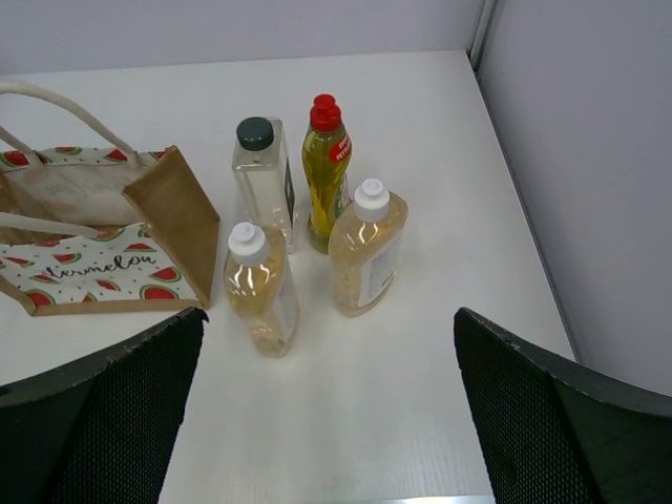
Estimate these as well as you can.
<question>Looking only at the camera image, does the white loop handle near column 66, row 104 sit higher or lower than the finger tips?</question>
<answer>higher</answer>
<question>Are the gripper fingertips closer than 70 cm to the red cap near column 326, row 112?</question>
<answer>yes</answer>
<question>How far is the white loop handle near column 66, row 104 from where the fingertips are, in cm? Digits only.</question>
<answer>32.7</answer>
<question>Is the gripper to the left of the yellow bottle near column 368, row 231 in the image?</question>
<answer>yes</answer>
